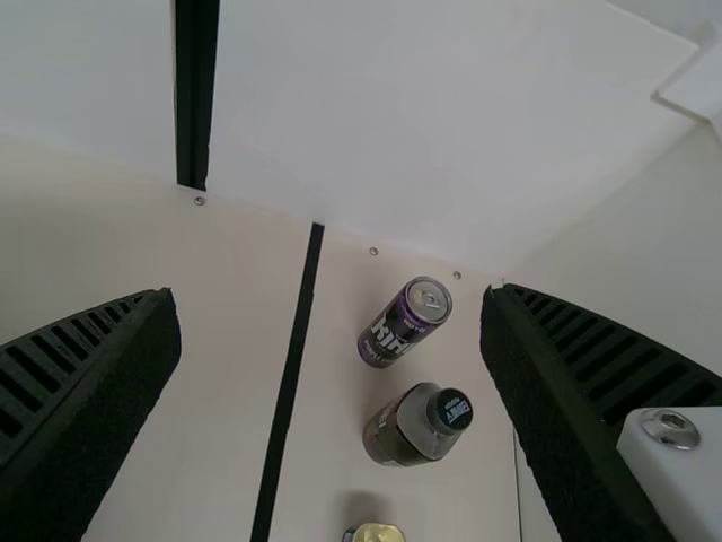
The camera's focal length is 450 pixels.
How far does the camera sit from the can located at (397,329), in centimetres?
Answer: 48.5 cm.
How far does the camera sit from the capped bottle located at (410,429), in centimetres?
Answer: 42.2 cm.
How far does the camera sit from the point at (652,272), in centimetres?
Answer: 46.6 cm.
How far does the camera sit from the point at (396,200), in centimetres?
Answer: 60.0 cm.
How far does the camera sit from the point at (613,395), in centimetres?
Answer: 7.3 cm.
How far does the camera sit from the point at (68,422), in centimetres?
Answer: 6.9 cm.
